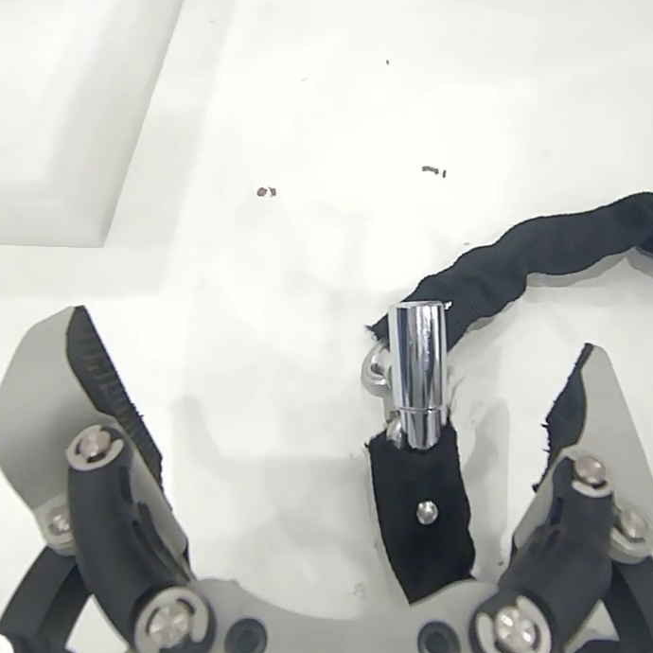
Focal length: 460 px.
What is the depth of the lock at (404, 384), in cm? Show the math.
Real span ≈ 4.5 cm
Endpoints: (403, 302), (406, 446)
Span in the image = √((406 − 403)² + (446 − 302)²) = 144 px
Depth = focal length × real span ÷ span in the image = 460 × 4.5 ÷ 144 = 14.4 cm
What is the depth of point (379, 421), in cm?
17.0
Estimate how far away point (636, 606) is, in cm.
7.3
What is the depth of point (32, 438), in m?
0.082
